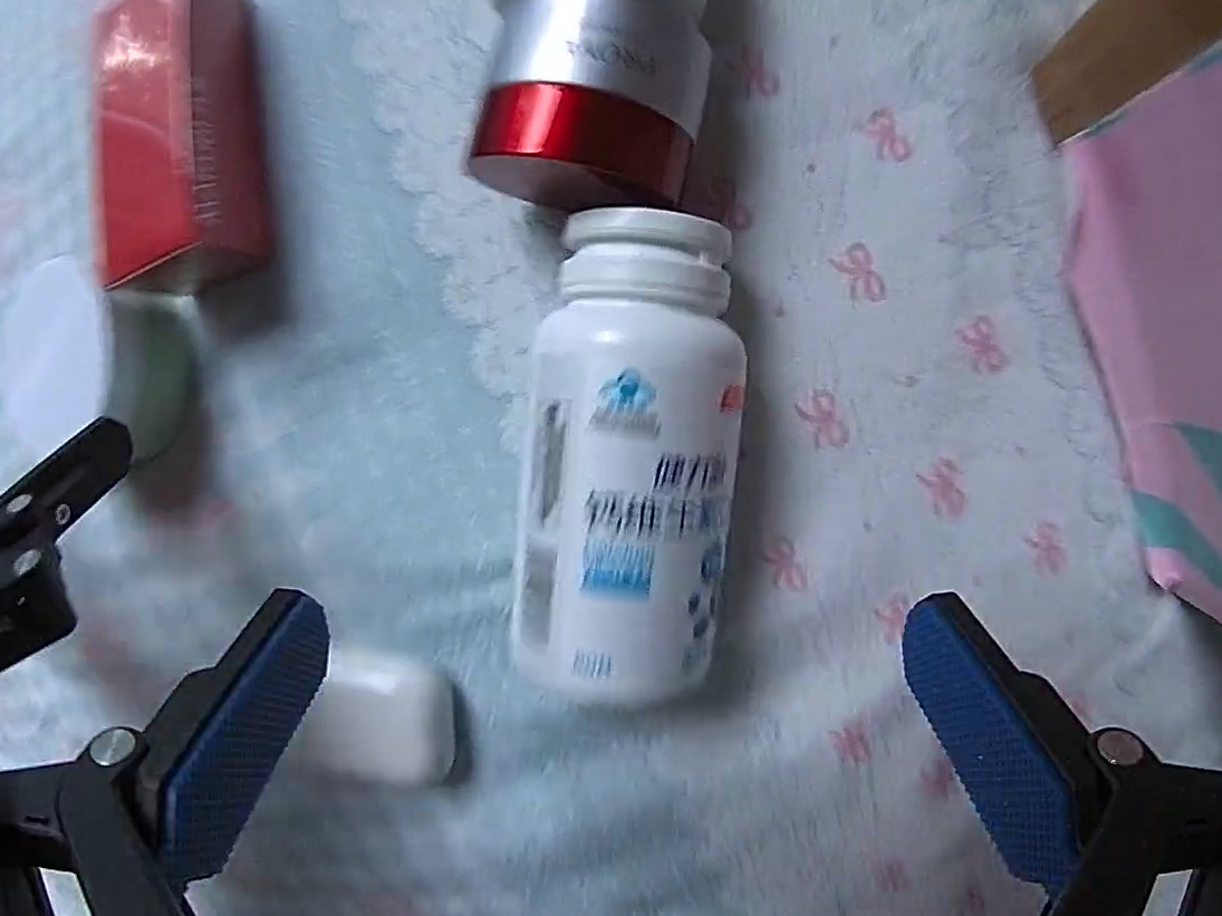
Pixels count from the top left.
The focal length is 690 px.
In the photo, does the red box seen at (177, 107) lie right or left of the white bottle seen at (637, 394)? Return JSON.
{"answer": "left"}
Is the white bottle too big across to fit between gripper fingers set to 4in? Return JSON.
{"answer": false}
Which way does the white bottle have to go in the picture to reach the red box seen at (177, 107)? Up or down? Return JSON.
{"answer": "up"}
